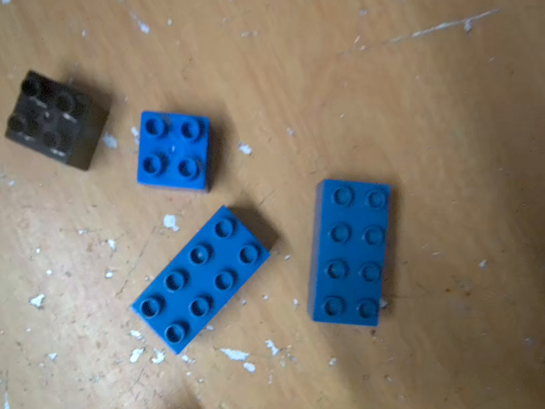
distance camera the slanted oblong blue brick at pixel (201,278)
6.4 inches
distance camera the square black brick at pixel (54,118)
6.3 inches
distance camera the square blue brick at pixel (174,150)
6.3 inches
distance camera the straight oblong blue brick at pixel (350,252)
6.4 inches
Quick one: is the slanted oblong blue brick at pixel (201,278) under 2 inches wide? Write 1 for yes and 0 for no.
1
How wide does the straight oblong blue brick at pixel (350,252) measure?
1.3 inches
